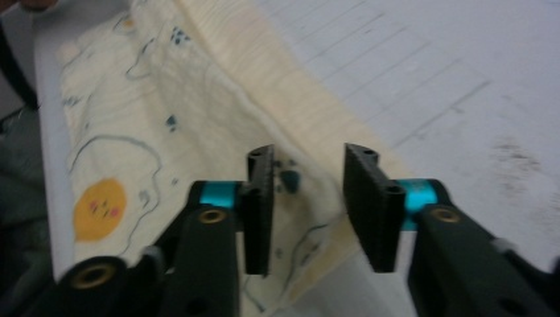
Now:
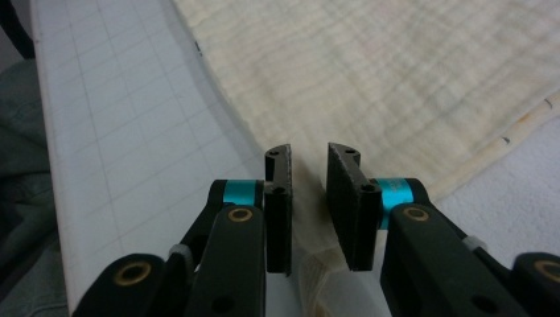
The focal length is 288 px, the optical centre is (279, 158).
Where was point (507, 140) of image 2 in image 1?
hidden
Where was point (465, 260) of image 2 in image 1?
on the gripper
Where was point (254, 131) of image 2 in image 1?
hidden
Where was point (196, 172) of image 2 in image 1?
hidden
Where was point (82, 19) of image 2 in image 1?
[79, 81]
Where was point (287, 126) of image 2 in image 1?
hidden
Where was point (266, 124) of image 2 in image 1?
hidden
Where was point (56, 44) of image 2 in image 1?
[56, 106]
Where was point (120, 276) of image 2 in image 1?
on the gripper
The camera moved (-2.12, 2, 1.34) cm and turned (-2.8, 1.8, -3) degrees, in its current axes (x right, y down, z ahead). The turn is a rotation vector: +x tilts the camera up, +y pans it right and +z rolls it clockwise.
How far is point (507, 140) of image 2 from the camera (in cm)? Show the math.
Same point in image 1: hidden, so can't triangulate
Depth by eye ~ 10.9 cm
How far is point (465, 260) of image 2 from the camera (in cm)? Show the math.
Same point in image 1: it moves with the camera, so can't triangulate
Depth by eye ~ 5.2 cm
